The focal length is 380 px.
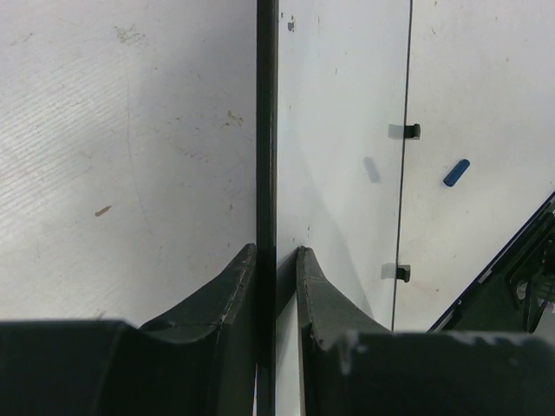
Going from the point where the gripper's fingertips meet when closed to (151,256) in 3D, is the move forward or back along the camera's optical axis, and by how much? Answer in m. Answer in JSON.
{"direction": "forward", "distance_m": 0.155}

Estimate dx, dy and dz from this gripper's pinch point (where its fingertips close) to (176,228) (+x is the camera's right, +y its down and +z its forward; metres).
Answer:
(-0.083, -0.002, 0.161)

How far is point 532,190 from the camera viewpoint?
531mm

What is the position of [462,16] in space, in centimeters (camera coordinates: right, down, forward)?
(21.2, -22.0, 42.1)

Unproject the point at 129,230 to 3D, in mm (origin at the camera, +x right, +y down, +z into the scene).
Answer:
(-115, 18, 295)

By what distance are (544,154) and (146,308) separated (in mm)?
568

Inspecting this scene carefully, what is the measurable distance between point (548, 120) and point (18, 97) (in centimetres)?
62.8

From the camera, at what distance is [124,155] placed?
0.939ft

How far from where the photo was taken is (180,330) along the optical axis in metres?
0.070

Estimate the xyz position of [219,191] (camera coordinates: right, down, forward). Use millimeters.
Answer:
(-49, -14, 323)

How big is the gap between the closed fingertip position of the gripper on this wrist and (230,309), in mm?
65

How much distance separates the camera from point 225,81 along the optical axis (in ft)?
1.026

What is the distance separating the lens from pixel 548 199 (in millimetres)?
553

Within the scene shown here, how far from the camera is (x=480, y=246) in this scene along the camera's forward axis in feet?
1.619

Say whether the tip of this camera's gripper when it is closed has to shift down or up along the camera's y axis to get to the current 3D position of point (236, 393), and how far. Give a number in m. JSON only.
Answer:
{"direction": "down", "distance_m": 0.022}

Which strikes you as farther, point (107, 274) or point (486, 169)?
point (486, 169)

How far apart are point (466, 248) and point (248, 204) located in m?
0.313

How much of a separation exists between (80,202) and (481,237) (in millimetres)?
472

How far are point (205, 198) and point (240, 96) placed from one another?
9.2cm

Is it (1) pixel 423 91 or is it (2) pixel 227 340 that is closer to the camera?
(2) pixel 227 340

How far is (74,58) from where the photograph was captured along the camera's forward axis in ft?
0.865

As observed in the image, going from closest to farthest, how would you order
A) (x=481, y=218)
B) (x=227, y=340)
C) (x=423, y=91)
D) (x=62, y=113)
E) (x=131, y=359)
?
(x=131, y=359) < (x=227, y=340) < (x=62, y=113) < (x=423, y=91) < (x=481, y=218)

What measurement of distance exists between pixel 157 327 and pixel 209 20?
0.286 metres

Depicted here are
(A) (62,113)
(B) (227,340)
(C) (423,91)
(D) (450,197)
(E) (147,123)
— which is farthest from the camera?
(D) (450,197)

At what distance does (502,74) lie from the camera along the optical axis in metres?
0.466

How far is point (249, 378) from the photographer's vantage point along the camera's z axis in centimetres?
10.4

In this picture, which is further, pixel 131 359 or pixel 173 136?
pixel 173 136
